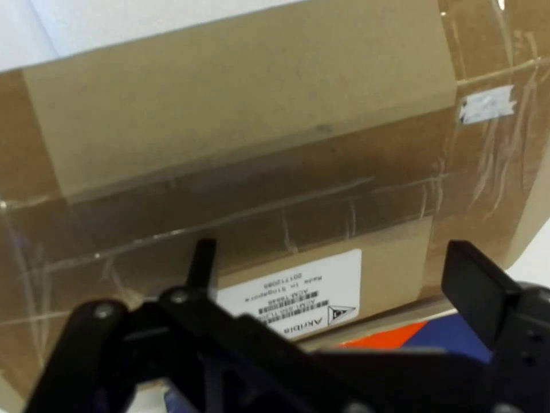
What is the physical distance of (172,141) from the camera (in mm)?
131

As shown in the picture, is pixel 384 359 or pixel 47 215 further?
pixel 47 215

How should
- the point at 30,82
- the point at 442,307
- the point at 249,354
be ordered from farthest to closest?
the point at 442,307
the point at 30,82
the point at 249,354

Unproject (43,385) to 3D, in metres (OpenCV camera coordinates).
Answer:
(-0.046, 0.036, 0.081)

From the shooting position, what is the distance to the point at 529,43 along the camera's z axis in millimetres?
144

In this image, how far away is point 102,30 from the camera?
241 millimetres

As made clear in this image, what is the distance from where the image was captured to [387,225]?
0.559 feet

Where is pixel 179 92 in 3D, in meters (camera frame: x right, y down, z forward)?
(-0.029, -0.035, 0.128)

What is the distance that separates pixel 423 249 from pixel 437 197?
2.8cm

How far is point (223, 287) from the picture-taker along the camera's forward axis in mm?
167

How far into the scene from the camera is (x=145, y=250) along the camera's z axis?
0.147 m

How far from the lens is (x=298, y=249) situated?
0.166 m

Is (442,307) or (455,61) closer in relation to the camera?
(455,61)

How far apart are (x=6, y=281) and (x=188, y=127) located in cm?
8.1

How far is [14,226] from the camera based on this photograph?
12.8 centimetres

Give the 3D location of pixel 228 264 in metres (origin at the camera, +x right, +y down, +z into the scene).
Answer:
(-0.018, 0.022, 0.161)

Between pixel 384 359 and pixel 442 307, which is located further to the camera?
pixel 442 307

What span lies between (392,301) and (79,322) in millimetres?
146

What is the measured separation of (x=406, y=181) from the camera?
0.160 meters

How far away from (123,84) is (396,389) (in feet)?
0.353

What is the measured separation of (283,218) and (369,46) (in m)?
0.064

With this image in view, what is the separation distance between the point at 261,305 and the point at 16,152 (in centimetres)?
10.8

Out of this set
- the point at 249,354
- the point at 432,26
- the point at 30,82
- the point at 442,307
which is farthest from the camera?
the point at 442,307
